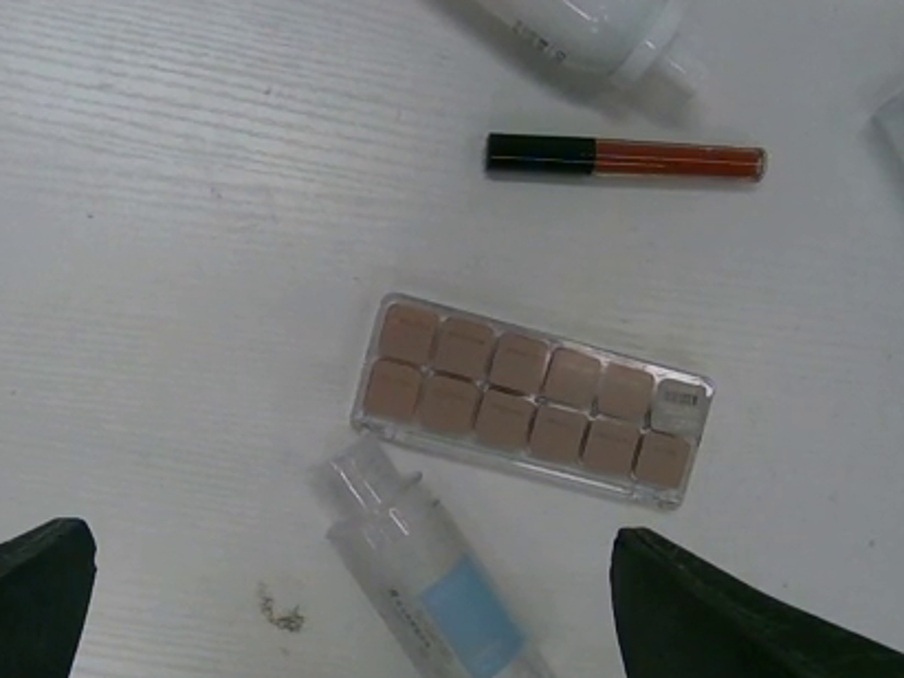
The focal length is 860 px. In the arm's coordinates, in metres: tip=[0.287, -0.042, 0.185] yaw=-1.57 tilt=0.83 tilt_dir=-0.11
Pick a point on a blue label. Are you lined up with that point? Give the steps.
Blue label: at (462, 604)
Where the gripper would land, going straight down: (309, 460)
Gap right in the image ≈ 0.050 m
Gap up in the image ≈ -0.046 m
Image right, in the arm's axes = (cos(yaw), sin(yaw)) = (cos(-1.57), sin(-1.57)) = (0.001, -1.000)
Image up, in the arm's axes = (-sin(yaw), cos(yaw)) = (1.000, 0.001)
Move = gap right × image right + gap up × image up = 0.050 × (0.001, -1.000) + (-0.046) × (1.000, 0.001) = (-0.046, -0.050) m
New position = tip + move = (0.287, -0.042) + (-0.046, -0.050) = (0.241, -0.092) m
Length of the move = √((-0.046)² + (-0.050)²) = 0.068 m
Lined up (within 0.02 m)? 0.068 ≥ 0.02, so no
